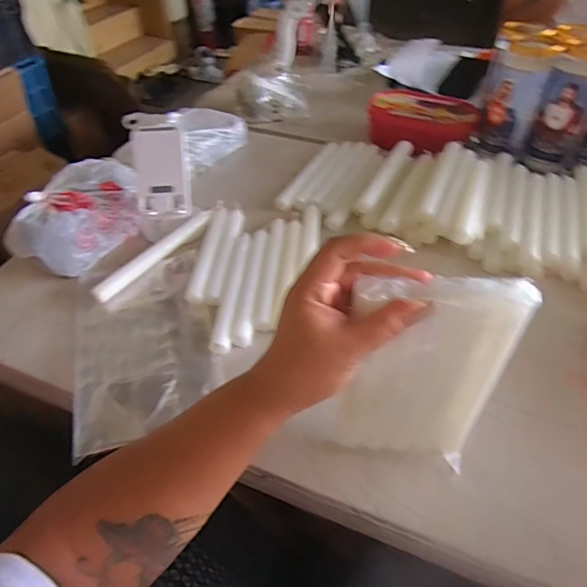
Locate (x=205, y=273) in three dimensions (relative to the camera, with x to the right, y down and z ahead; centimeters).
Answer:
(-11.4, -2.5, 56.9)

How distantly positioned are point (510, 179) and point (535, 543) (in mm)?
502

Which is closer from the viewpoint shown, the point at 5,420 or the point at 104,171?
the point at 104,171

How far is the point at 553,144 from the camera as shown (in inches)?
28.43

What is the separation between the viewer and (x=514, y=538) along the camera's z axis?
1.201 feet

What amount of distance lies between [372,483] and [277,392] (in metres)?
0.170

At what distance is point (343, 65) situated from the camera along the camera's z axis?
44.03 inches

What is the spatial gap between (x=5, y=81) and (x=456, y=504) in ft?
6.736

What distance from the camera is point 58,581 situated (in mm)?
273

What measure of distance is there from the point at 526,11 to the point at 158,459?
1.567m

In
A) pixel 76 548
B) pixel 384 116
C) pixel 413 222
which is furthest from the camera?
pixel 384 116

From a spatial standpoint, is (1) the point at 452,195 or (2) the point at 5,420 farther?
(2) the point at 5,420

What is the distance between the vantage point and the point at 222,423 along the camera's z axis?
0.297 meters

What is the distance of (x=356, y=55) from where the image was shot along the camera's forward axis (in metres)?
1.172

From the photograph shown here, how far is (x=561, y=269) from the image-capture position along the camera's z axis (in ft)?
1.815

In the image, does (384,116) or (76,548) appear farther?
(384,116)

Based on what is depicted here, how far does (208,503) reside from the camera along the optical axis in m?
0.303

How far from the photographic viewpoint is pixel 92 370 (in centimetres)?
48.2

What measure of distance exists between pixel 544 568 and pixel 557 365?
0.244 meters

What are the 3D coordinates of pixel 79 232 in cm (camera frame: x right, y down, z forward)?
(-27.9, -8.0, 57.6)

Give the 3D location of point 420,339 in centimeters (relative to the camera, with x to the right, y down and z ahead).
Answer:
(8.6, 3.1, 30.5)

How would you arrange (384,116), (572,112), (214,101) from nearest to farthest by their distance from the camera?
(572,112) < (384,116) < (214,101)

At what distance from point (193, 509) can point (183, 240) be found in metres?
0.402
